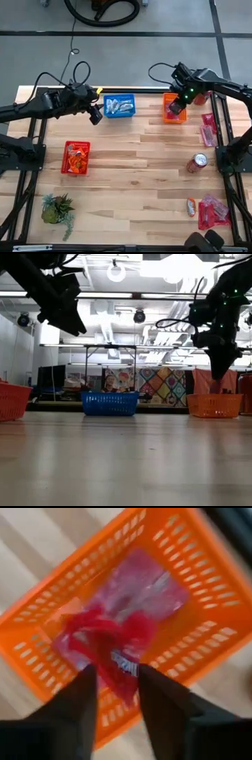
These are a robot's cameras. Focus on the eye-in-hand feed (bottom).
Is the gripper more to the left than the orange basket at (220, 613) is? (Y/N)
Y.

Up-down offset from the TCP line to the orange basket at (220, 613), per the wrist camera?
Up 1.0 centimetres.

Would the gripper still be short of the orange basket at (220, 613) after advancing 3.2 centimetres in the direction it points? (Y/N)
Y.

